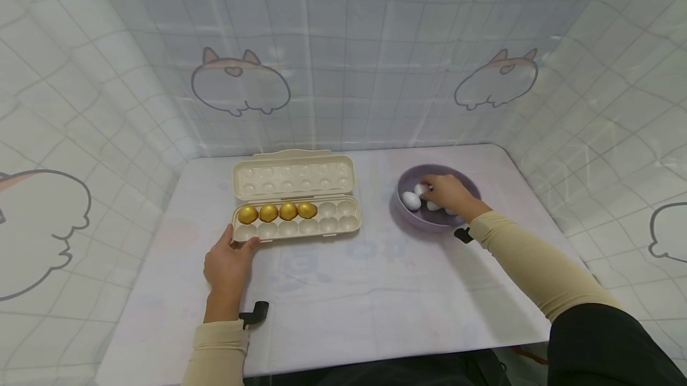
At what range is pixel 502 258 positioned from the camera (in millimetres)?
422

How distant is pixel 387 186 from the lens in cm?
72.0

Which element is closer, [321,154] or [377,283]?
[377,283]

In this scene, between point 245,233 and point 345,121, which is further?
point 345,121

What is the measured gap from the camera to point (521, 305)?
0.520 m

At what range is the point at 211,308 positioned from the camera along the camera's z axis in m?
0.431

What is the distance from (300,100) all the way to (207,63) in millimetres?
200

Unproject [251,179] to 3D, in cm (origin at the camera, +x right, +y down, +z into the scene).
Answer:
(-25.9, -3.8, 63.4)

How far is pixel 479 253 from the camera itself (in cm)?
58.5

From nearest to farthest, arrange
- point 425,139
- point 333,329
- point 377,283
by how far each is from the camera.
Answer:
point 333,329 → point 377,283 → point 425,139

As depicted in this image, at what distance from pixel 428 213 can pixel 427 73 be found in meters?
0.369

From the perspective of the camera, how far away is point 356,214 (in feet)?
2.034

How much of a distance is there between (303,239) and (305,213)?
0.070 metres

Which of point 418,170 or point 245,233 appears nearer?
point 245,233

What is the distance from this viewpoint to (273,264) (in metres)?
0.561

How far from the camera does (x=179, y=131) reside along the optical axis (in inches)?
26.30

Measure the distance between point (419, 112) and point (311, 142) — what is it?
1.059 feet

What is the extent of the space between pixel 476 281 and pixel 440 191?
0.761ft

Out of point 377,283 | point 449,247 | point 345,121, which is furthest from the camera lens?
point 345,121

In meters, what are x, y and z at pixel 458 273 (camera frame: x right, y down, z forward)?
(0.237, 0.199, 0.557)

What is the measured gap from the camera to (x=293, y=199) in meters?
0.624

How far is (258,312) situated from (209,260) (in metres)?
0.144

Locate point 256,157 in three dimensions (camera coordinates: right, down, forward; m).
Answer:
(-0.242, -0.098, 0.624)
